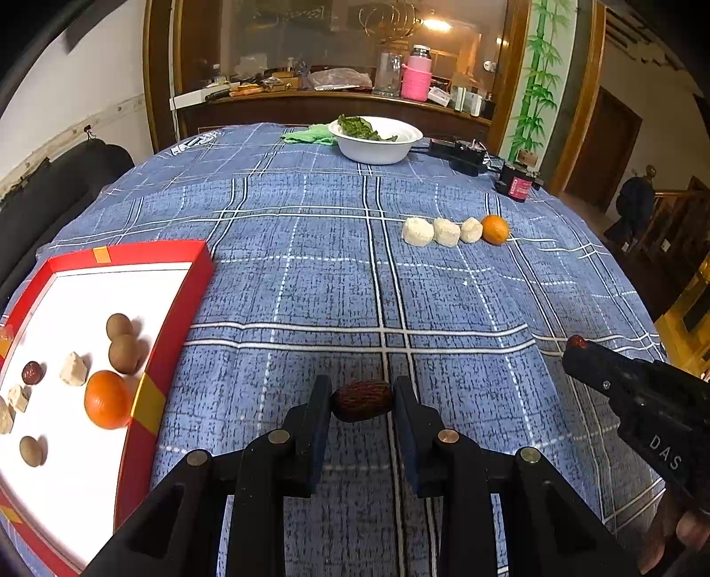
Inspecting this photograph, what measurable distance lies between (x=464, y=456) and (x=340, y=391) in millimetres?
59

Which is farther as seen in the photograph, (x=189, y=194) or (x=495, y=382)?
(x=189, y=194)

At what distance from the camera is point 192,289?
16.2cm

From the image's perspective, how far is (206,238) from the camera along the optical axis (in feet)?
0.740

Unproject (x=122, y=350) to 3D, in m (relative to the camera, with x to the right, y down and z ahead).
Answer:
(-0.141, 0.021, 0.119)

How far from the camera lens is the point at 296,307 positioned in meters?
0.180

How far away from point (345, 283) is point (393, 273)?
0.041 meters

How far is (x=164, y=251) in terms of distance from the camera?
181mm

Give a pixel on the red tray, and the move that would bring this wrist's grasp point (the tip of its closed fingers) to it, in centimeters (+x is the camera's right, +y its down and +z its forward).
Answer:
[177, 306], offset (-11.0, -4.0, 1.2)

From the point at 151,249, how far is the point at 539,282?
36.2 cm

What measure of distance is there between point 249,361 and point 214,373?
0.023 meters

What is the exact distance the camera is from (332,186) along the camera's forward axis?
0.954 feet

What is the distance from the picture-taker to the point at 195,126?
77.6 cm

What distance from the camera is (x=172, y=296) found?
172 mm

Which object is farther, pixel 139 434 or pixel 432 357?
pixel 432 357

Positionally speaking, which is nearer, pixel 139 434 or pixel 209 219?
pixel 139 434

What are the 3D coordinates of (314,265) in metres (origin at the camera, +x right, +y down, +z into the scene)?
(-0.033, -0.039, 0.209)

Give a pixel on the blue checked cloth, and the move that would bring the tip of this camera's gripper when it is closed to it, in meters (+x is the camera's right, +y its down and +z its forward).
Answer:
(443, 302), offset (0.065, -0.045, 0.066)

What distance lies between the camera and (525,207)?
34.0cm
